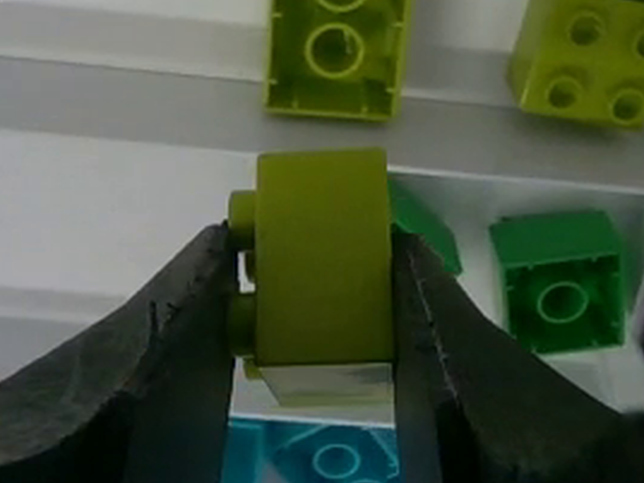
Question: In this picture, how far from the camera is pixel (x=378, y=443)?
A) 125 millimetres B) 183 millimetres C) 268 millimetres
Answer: C

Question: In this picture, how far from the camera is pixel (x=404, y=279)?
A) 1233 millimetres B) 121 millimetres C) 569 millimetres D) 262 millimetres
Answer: B

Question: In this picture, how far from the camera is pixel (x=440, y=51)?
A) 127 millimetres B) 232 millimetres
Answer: B

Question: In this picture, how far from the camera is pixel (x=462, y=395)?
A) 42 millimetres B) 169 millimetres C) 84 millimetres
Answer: C

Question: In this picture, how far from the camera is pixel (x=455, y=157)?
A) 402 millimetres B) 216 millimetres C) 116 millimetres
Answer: B

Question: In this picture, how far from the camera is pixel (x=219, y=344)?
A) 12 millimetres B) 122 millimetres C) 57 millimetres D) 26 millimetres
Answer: B

